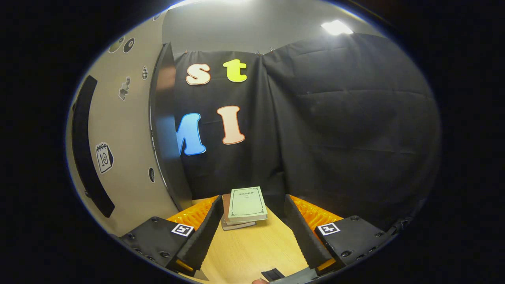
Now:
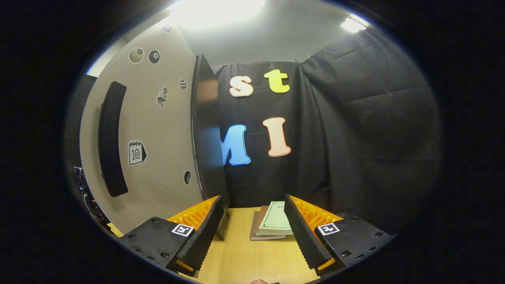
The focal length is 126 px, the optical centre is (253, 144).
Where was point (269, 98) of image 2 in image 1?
[225, 87]
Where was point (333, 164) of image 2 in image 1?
[286, 151]
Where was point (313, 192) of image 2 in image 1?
[268, 177]
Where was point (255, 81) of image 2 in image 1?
[212, 70]
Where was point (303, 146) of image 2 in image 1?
[257, 134]
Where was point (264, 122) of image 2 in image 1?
[218, 110]
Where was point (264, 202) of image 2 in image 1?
[224, 190]
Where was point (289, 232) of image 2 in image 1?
[258, 218]
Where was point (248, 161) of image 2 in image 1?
[204, 150]
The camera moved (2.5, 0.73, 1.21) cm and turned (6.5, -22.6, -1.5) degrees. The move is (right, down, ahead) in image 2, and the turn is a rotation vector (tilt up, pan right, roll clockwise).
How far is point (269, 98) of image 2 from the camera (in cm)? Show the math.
Match in image 1: (225, 87)
Lens distortion: too large to triangulate
Depth by eye: about 90.1 cm
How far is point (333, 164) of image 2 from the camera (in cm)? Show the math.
Match in image 1: (286, 151)
Lens distortion: too large to triangulate
Depth by eye: about 66.9 cm
